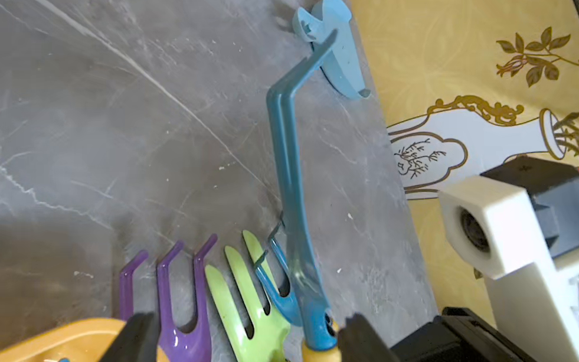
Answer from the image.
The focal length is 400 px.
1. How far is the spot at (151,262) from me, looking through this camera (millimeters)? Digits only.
271
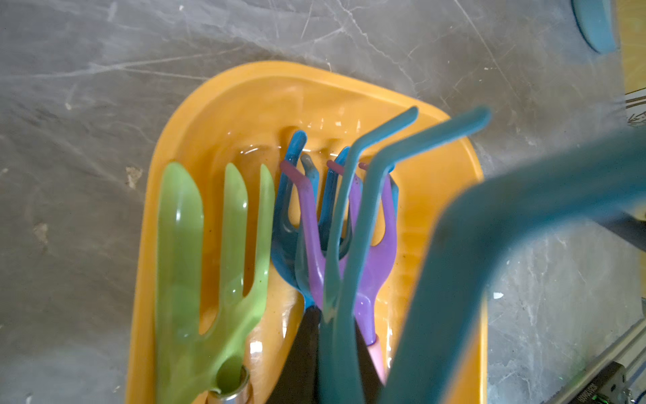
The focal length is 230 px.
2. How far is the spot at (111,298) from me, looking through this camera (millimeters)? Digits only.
117
